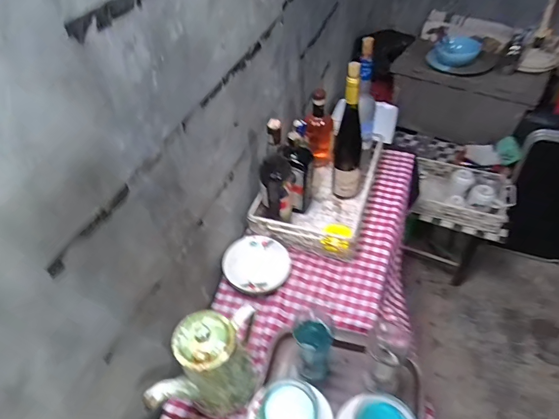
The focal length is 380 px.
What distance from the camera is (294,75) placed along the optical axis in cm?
104.4

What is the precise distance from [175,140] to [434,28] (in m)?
1.643

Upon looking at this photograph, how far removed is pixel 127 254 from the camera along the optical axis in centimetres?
54.1

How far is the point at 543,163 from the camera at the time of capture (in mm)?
1446

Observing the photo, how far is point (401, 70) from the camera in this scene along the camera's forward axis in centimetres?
165.7

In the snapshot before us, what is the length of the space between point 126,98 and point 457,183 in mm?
1240

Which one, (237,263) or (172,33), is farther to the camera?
(237,263)

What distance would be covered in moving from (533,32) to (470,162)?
0.640 m

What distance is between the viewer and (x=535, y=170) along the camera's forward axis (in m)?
1.476

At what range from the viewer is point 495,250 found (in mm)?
1635

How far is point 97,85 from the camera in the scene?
0.425 meters

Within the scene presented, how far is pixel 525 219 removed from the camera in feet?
5.515

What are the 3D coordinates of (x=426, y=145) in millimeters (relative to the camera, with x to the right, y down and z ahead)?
(635, -279, 1631)

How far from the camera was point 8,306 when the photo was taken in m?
0.376

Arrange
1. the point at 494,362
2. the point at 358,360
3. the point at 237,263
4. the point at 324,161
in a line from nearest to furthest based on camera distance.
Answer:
the point at 358,360 < the point at 237,263 < the point at 324,161 < the point at 494,362

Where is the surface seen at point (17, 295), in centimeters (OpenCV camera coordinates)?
(-26.8, 8.8, 38.5)

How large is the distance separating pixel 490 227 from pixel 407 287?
569 millimetres

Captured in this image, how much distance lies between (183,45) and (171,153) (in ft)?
0.529

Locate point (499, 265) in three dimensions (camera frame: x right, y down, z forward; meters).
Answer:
(0.941, 0.238, 1.610)

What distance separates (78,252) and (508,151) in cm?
155.8

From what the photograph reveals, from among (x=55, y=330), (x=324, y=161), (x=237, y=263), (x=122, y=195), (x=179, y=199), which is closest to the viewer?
(x=55, y=330)

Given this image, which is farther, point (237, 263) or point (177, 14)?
point (237, 263)

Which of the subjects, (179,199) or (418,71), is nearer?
(179,199)
